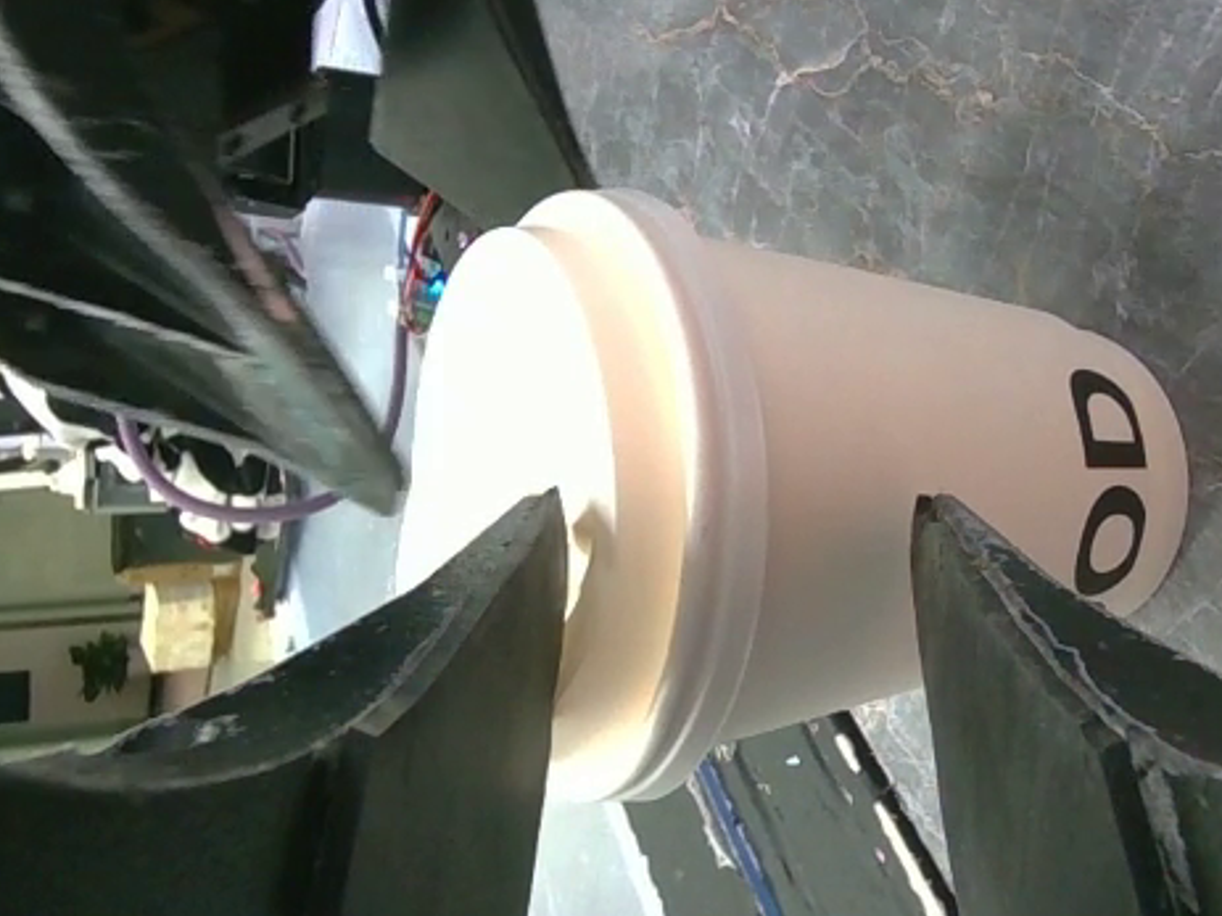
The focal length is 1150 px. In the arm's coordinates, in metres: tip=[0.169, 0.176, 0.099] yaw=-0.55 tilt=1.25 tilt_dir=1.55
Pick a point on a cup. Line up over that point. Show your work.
Cup: at (830, 439)
Where the gripper would land: (1085, 508)
Gap right in the picture ≈ 0.006 m, after correcting for the viewing angle (in raw pixels, the point is left of the landing spot)
Gap up in the picture ≈ 0.011 m
Picture right, in the arm's axes = (cos(yaw), sin(yaw)) = (cos(-0.55), sin(-0.55)) = (0.853, -0.523)
Picture up, in the arm's axes = (-sin(yaw), cos(yaw)) = (0.523, 0.853)
Move = gap right × picture right + gap up × picture up = 0.006 × (0.853, -0.523) + 0.011 × (0.523, 0.853) = (0.011, 0.006) m
Target = tip + move = (0.169, 0.176) + (0.011, 0.006) = (0.180, 0.182) m
Length of the move = √(0.011² + 0.006²) = 0.013 m
Lined up before moving (within 0.02 m)? 0.013 < 0.02, so yes
